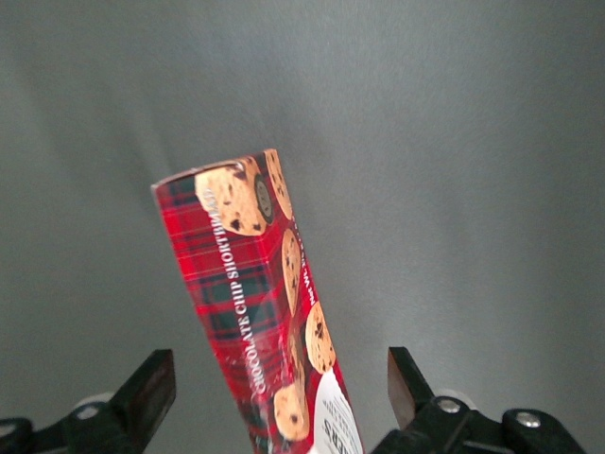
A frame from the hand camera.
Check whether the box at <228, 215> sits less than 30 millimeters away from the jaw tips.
No
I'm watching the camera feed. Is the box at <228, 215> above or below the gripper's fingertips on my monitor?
Above
